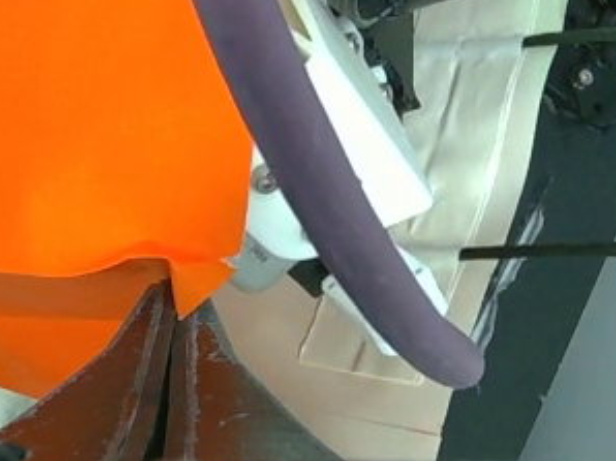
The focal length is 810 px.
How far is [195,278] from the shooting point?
0.439 feet

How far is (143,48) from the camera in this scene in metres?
0.159

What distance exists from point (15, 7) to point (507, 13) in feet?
0.517

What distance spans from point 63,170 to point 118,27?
3.2cm

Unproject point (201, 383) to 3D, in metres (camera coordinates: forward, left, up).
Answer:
(0.098, 0.013, -0.018)

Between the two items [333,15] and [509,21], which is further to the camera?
[509,21]

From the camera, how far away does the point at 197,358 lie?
106mm

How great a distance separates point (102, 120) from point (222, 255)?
0.041m

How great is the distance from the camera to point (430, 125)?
267 mm

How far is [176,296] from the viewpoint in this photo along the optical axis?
0.438ft

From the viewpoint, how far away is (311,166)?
86mm

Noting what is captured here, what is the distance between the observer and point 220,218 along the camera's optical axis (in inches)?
5.51

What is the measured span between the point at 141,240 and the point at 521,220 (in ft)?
1.216

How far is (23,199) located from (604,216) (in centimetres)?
41.7

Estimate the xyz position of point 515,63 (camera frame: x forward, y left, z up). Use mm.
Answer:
(263, -65, 53)

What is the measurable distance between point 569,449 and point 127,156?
14.95 inches

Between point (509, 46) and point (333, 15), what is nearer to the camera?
point (333, 15)

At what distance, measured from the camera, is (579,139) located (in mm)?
508

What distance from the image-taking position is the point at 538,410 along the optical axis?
17.93 inches

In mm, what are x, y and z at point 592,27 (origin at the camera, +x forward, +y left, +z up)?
(515, -173, 125)
